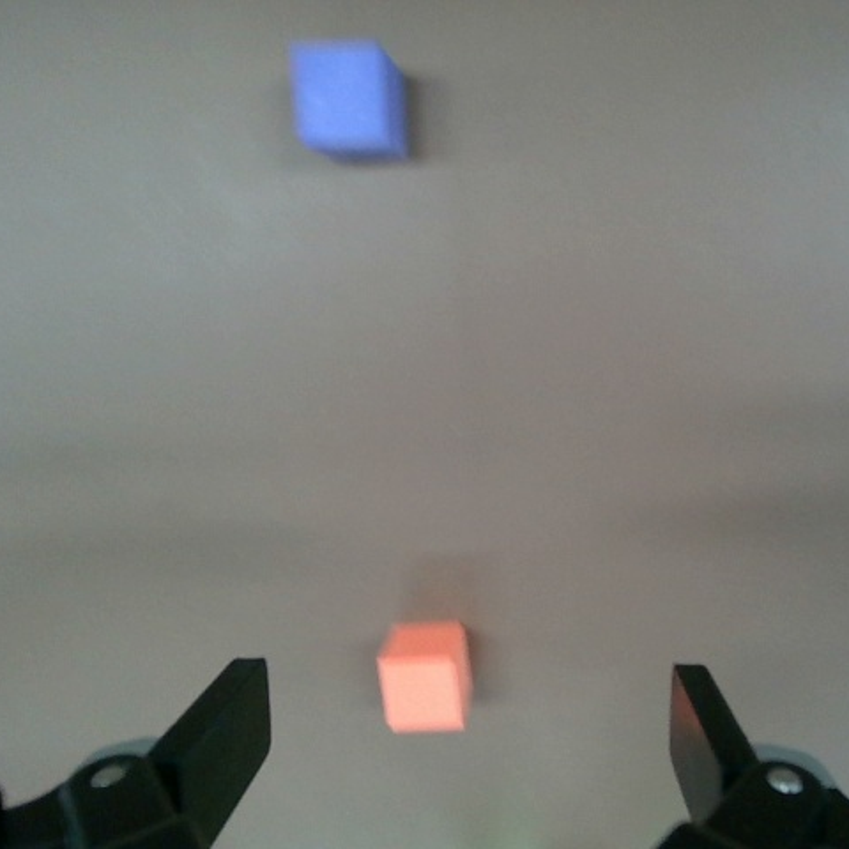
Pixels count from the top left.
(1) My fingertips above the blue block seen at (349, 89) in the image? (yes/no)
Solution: No
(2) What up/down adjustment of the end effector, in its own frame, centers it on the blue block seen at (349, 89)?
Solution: Up: 249 millimetres
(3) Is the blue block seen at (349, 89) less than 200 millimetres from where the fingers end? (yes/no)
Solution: No
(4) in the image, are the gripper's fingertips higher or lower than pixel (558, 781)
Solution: Higher
